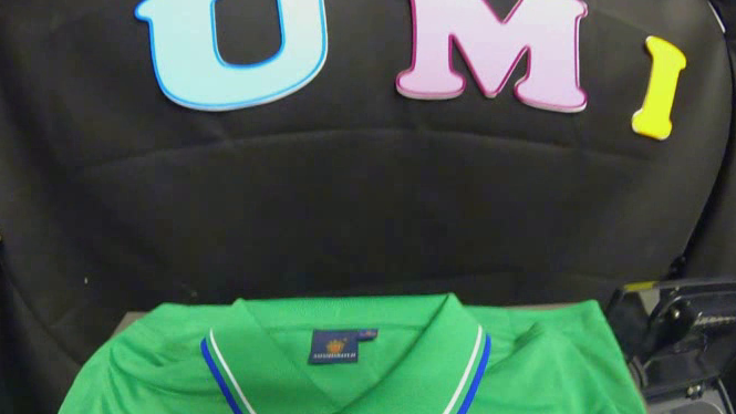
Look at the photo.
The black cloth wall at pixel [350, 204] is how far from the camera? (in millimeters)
644 millimeters.
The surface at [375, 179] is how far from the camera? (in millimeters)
632 millimeters.
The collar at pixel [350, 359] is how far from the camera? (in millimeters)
180 millimeters.
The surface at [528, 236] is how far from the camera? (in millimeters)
703 millimeters.
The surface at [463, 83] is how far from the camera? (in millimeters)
575 millimeters.
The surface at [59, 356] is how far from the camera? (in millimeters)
636 millimeters.
